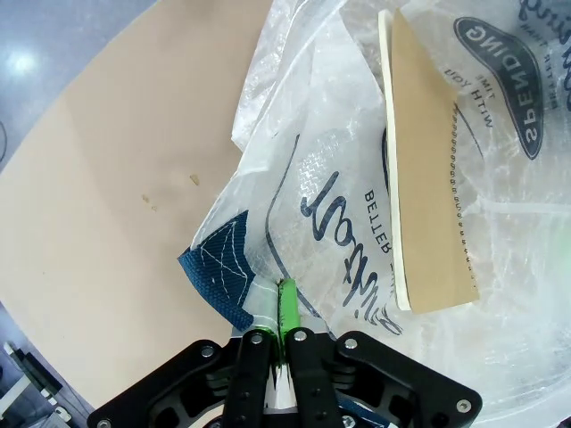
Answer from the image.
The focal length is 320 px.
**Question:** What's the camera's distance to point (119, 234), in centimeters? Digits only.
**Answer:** 33.2

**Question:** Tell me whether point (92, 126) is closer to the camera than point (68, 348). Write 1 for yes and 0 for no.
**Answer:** 1

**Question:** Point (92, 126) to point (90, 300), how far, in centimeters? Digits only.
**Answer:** 21.1

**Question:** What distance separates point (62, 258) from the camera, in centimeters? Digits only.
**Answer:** 33.5

